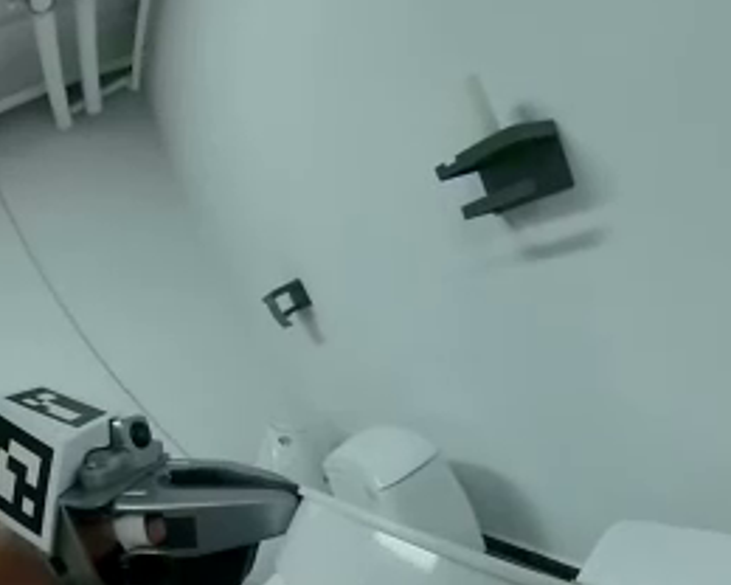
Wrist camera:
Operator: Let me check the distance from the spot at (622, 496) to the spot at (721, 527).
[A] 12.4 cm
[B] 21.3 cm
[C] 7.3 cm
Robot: [B]
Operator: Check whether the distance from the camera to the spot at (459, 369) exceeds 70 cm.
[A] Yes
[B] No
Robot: [A]
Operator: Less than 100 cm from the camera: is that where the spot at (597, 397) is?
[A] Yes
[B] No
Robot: [A]
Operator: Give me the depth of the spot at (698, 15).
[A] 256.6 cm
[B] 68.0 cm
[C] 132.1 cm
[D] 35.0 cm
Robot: [D]
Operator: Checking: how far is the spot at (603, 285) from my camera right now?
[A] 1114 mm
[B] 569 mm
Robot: [B]
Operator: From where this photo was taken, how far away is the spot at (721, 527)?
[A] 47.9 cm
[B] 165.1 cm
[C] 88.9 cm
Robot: [A]
